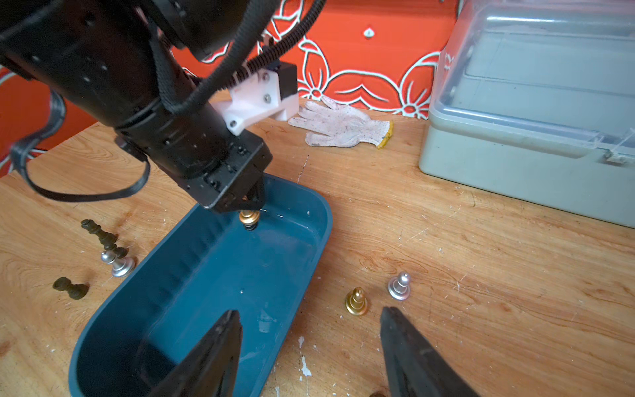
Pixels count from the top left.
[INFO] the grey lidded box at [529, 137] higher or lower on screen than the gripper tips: higher
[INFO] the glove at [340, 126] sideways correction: 57 mm to the right
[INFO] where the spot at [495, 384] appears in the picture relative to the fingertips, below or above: below
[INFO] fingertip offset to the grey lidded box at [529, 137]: 251 mm to the right, then 27 mm up, then 196 mm forward
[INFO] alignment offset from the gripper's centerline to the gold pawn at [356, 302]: 48 mm to the right, then 117 mm down
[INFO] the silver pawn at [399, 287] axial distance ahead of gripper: 118 mm
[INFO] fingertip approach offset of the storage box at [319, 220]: 182 mm
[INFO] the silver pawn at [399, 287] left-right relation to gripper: right
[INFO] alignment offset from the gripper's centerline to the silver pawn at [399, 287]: 98 mm to the right, then 112 mm down
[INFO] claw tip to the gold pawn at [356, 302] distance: 164 mm
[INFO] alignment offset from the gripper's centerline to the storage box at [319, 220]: 9 mm to the right, then 71 mm down
